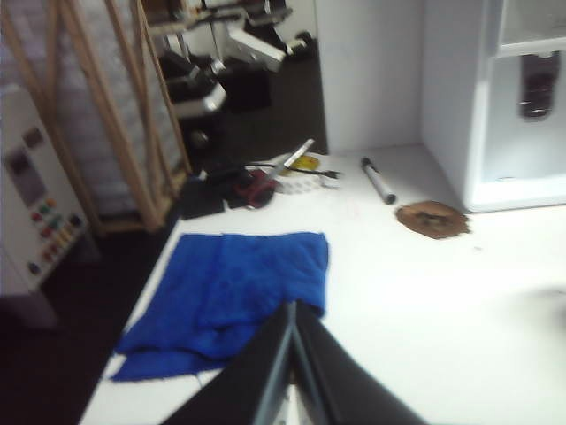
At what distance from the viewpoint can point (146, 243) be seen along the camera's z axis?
242.6 cm

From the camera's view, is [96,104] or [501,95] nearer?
[501,95]

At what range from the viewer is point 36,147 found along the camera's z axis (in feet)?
6.43

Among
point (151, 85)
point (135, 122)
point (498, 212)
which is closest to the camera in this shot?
point (498, 212)

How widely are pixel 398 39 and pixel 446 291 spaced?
47.2 centimetres

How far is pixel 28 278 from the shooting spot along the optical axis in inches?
70.20

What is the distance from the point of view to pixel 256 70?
4.55 m

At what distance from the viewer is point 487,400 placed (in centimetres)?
35.3

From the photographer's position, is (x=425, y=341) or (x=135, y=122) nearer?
(x=425, y=341)

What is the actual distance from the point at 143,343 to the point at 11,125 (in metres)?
1.79

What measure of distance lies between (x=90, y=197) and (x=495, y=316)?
252.1 cm

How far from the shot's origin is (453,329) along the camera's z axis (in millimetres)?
421

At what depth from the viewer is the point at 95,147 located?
2.31m

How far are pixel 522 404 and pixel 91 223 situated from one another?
2593 millimetres

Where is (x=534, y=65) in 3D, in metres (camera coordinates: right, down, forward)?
(0.280, -0.170, 0.463)

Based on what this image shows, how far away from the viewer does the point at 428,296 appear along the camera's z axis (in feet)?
1.52

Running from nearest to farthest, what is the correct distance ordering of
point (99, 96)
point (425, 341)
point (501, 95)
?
point (425, 341) → point (501, 95) → point (99, 96)

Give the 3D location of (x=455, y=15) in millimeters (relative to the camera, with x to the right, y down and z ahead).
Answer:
(224, -270, 548)

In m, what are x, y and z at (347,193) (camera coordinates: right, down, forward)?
(0.097, -0.035, 0.691)

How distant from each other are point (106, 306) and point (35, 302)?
11.83 inches

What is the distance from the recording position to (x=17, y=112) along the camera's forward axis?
72.54 inches

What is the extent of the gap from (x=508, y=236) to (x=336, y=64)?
16.94 inches

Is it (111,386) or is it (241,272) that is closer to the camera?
(111,386)
